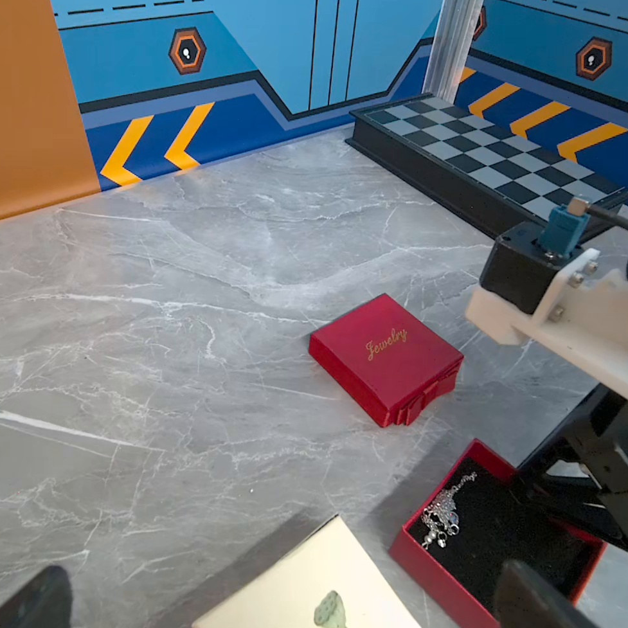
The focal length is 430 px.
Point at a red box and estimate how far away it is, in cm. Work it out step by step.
Position in the image: (396, 366)
Edge pixels: (347, 314), (430, 401)
Apparent size = sqrt((430 - 347)**2 + (401 - 314)**2) = 120 px
True size ~ 9.2 cm
Distance from the camera = focal length * true size / apparent size = 430 * 9.2 / 120 = 33.0 cm
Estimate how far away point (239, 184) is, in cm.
52.6
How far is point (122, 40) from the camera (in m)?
0.461
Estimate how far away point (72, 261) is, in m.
0.416
